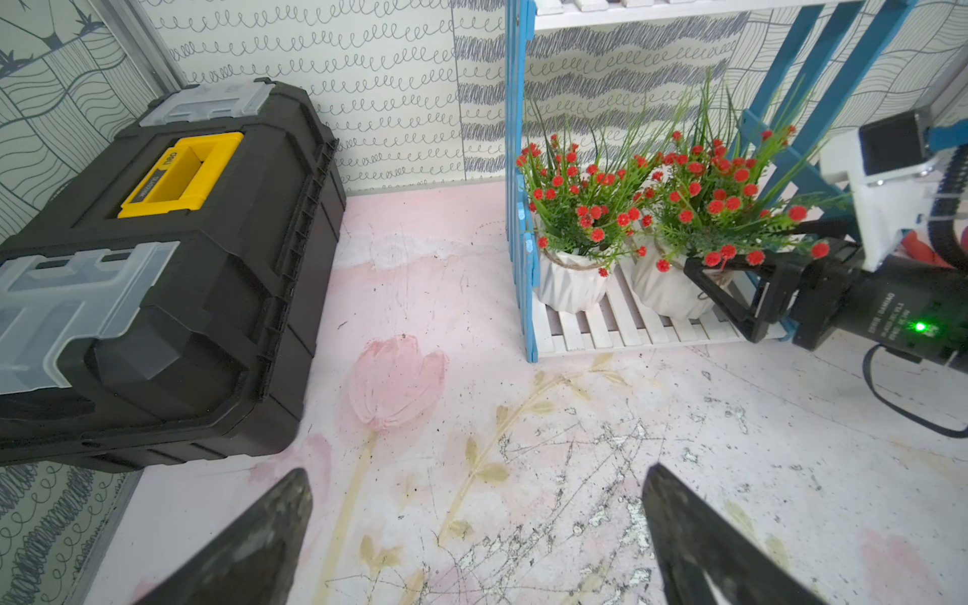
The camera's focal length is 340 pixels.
Q1. How far is the rack at (822,114) from where the picture was taken? I need it in cm. Answer in a sentence.
A1. It's 31.6 centimetres away.

Q2. what's the in-plane offset to the rack at (822,114) from the tool tip's line
I need it in cm. Answer in a sentence.
A2. The move is 32.2 centimetres right and 8.6 centimetres up.

Q3. Would the gripper still be short of the black-and-yellow toolbox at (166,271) after advancing 9 centimetres in the direction it points?
A3. Yes.

Q4. Please say if the black-and-yellow toolbox is on the left or right of the tool. Tell me briefly.
A4. Left!

